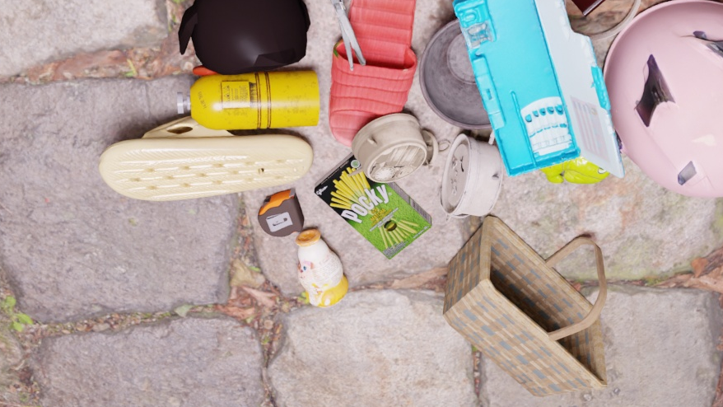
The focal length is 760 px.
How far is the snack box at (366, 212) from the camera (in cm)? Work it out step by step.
Edges: (333, 169), (414, 241)
True size across the view ≈ 14.7 cm
Size in pixels = √((414 − 333)² + (241 − 169)²) = 108 px
Depth = focal length × true size / size in pixels = 760 × 14.7 / 108 = 103.4 cm
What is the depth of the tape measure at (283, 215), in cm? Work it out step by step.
Edges: (282, 190), (282, 236)
True size across the view ≈ 6.3 cm
Size in pixels = 236 − 190 = 46 px
Depth = focal length × true size / size in pixels = 760 × 6.3 / 46 = 104.1 cm
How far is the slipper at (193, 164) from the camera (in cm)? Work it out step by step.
Edges: (98, 169), (309, 145)
True size across the view ≈ 27.2 cm
Size in pixels = √((309 − 98)² + (169 − 145)²) = 212 px
Depth = focal length × true size / size in pixels = 760 × 27.2 / 212 = 97.5 cm
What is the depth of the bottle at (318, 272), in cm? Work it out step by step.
Edges: (306, 229), (331, 305)
True size across the view ≈ 11.2 cm
Size in pixels = √((331 − 306)² + (305 − 229)²) = 80 px
Depth = focal length × true size / size in pixels = 760 × 11.2 / 80 = 106.4 cm
